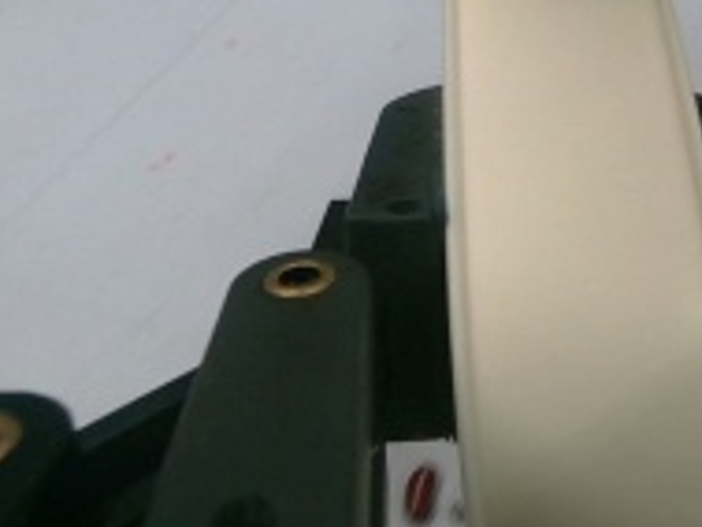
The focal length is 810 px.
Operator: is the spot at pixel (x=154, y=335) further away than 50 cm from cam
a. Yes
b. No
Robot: b.
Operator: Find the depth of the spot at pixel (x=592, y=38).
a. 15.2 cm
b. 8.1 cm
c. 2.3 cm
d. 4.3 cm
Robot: b.
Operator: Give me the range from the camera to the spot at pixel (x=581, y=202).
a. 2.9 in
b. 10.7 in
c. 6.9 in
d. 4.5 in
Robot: a.
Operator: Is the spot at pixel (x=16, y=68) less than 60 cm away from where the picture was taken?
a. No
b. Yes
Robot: b.
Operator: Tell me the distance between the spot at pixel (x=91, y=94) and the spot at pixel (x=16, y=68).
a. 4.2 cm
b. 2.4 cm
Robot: a.
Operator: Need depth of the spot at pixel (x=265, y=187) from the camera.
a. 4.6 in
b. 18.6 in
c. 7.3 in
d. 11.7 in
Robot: d.
